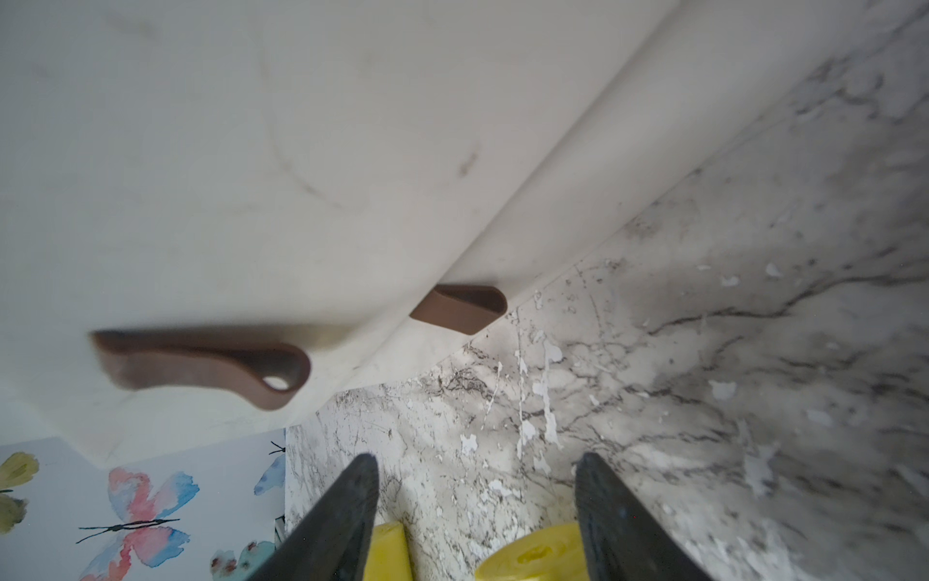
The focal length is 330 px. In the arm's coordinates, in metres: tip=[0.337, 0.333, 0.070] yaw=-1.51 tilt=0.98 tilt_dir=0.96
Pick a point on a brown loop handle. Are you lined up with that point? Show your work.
Brown loop handle: at (143, 359)
Going straight down, the gripper lands at: (583, 427)
Gap right in the picture ~ -0.015 m
Gap up in the picture ~ 0.034 m
Picture right, in the arm's axes = (cos(yaw), sin(yaw)) = (cos(-1.51), sin(-1.51)) = (0.061, -0.998)
Picture up, in the arm's axes = (-sin(yaw), cos(yaw)) = (0.998, 0.061)
Move = gap right * picture right + gap up * picture up = -0.015 * (0.061, -0.998) + 0.034 * (0.998, 0.061) = (0.033, 0.017) m
Target = tip + move = (0.337, 0.333) + (0.033, 0.017) = (0.370, 0.350) m
Length of the move = sqrt(0.033**2 + 0.017**2) = 0.037 m
Lined up (within 0.02 m)? 0.037 >= 0.02, so no
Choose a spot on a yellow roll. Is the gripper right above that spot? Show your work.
Yellow roll: at (546, 555)
Going straight down, the gripper lands at: (583, 427)
Gap right in the picture ~ -0.001 m
Gap up in the picture ~ -0.038 m
Picture right, in the arm's axes = (cos(yaw), sin(yaw)) = (cos(-1.51), sin(-1.51)) = (0.061, -0.998)
Picture up, in the arm's axes = (-sin(yaw), cos(yaw)) = (0.998, 0.061)
Move = gap right * picture right + gap up * picture up = -0.001 * (0.061, -0.998) + (-0.038) * (0.998, 0.061) = (-0.038, -0.001) m
Target = tip + move = (0.337, 0.333) + (-0.038, -0.001) = (0.299, 0.332) m
Length of the move = sqrt((-0.038)**2 + (-0.001)**2) = 0.038 m
Lined up (within 0.02 m)? 0.038 >= 0.02, so no
